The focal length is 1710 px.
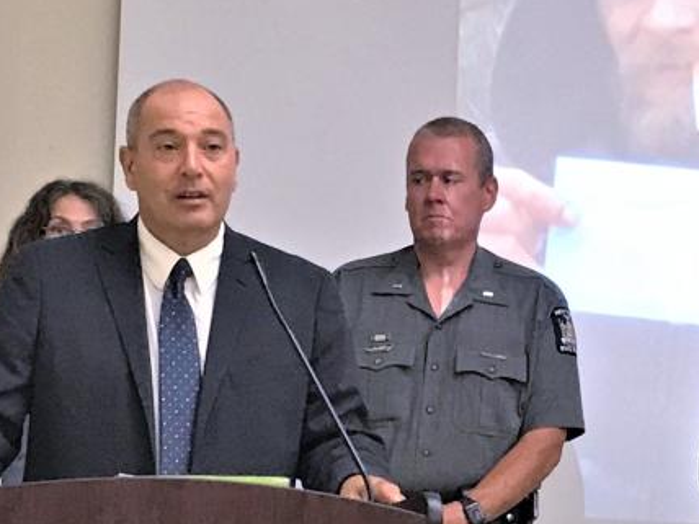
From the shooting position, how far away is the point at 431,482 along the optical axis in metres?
3.61

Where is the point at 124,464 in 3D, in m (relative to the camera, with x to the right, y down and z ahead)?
(-0.33, 0.29, 2.50)

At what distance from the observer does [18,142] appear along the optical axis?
518 cm

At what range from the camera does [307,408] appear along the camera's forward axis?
257cm

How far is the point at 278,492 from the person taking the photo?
1961 mm

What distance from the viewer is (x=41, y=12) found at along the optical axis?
5.16 m

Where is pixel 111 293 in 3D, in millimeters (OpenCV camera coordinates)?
(-351, 46, 2543)

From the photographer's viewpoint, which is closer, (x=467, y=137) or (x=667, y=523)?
(x=467, y=137)

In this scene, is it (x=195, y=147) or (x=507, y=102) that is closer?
(x=195, y=147)

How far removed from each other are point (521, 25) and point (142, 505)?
3095mm

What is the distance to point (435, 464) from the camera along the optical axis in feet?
11.9

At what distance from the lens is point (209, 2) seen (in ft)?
16.3

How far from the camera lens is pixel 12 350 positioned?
2490 mm

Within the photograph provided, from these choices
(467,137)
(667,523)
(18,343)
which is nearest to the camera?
(18,343)

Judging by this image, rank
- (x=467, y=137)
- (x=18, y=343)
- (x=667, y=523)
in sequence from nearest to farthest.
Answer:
(x=18, y=343) → (x=467, y=137) → (x=667, y=523)

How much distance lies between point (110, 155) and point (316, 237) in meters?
0.69

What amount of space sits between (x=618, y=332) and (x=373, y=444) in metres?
2.15

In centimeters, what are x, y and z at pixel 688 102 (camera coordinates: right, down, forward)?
(94, -44, 469)

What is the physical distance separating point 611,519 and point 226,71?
168 centimetres

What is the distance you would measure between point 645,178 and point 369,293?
3.99 ft

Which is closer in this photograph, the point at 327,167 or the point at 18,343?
the point at 18,343

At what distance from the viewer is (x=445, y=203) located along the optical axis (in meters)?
3.74

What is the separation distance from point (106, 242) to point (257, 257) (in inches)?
9.2
